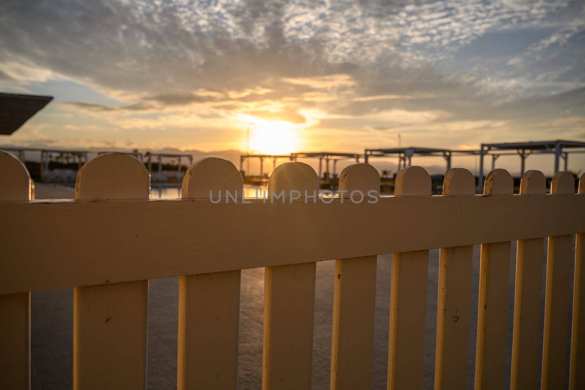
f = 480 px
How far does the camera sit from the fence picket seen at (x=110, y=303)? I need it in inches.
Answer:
23.0
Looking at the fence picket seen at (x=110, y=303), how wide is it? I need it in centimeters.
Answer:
8.8
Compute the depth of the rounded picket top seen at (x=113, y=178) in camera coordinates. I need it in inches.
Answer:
22.6
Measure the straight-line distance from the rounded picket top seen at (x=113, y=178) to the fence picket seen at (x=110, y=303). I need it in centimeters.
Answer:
15.1
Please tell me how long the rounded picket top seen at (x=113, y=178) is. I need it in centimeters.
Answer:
8.9
